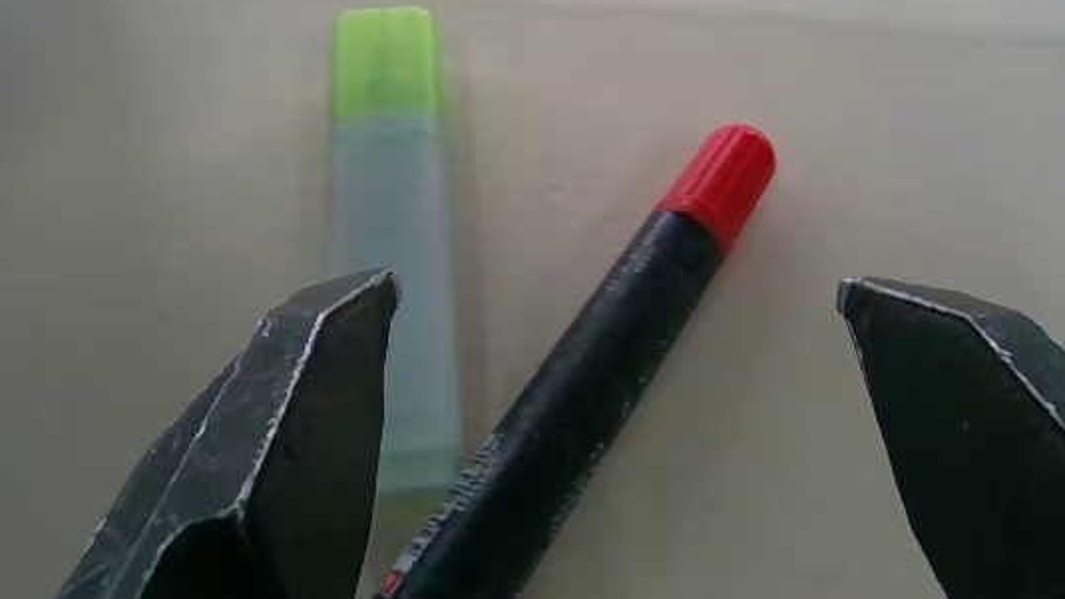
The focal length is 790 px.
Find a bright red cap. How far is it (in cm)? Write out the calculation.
Position in the image: (723, 184)
Opposite edges: (692, 160), (755, 202)
Size in the image = sqrt((755 - 692)**2 + (202 - 160)**2) = 76 px
Real size ~ 1.5 cm
Depth = focal length * real size / size in the image = 790 * 1.5 / 76 = 15.6 cm
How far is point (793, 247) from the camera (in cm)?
15.8
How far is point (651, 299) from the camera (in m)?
0.144
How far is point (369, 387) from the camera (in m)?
0.086
